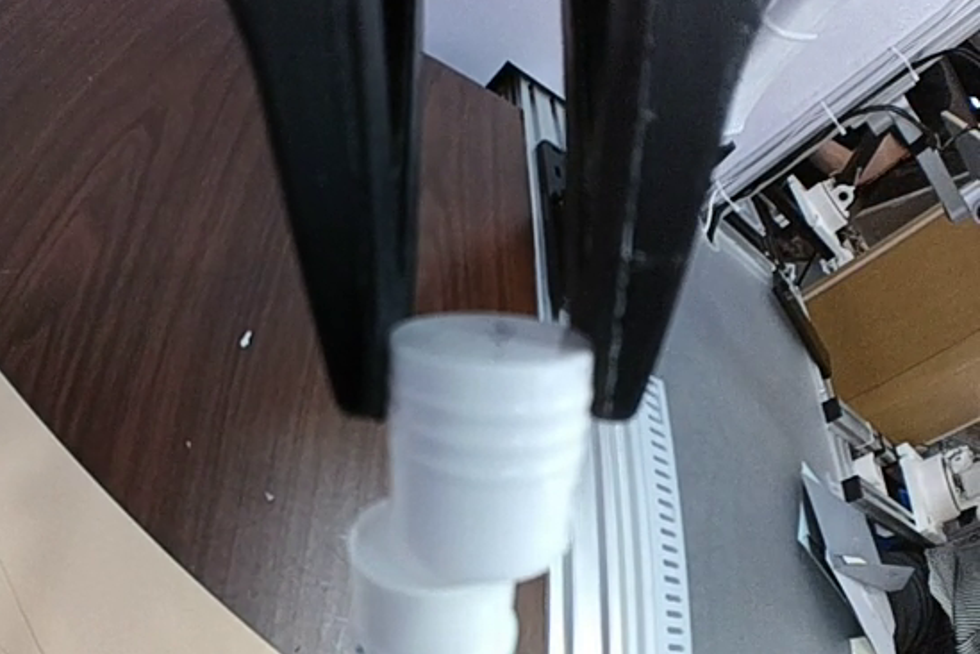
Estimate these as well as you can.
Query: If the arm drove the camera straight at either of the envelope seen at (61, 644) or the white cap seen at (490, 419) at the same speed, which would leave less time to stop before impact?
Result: The white cap
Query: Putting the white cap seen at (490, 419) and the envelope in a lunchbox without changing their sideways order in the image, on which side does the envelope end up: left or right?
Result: Left
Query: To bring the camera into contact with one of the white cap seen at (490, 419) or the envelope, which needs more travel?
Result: The envelope
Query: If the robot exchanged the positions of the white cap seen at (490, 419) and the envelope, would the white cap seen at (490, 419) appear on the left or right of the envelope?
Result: Left
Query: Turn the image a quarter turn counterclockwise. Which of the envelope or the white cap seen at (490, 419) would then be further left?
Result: The white cap
